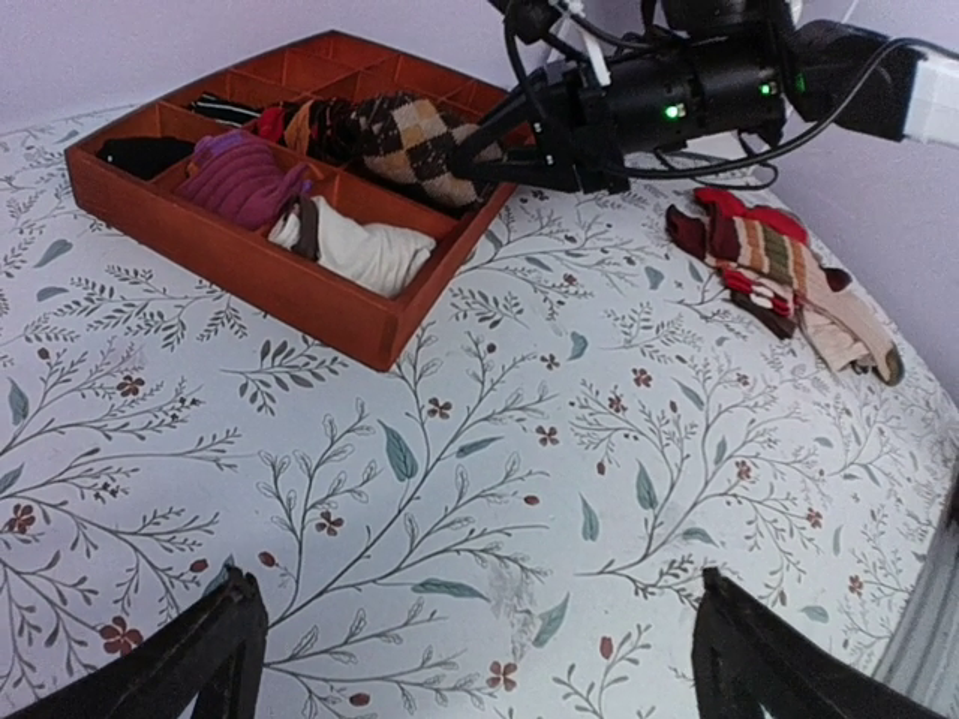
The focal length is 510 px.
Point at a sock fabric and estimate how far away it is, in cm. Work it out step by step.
Location: (381, 258)
Endpoints: (288, 208), (417, 272)
Apparent size = sqrt((417 - 288)^2 + (272 - 208)^2) = 144 px
Physical size: about 7.8 cm
Depth = focal length * physical size / apparent size = 510 * 7.8 / 144 = 27.6 cm
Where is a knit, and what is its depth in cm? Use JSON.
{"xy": [237, 183], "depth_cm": 25.9}
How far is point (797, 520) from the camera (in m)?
0.292
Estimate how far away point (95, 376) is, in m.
0.219
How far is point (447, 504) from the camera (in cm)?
23.9
